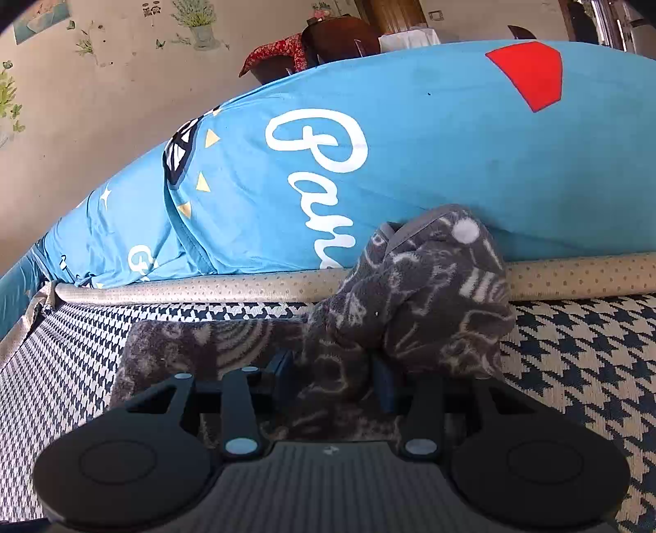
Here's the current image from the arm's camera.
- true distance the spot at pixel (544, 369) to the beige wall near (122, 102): 1623 mm.
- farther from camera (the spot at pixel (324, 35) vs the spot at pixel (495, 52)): The spot at pixel (324, 35).
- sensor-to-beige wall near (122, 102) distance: 973 mm.
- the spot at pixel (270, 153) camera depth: 230 mm.
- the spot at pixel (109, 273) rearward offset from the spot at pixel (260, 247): 139 mm.
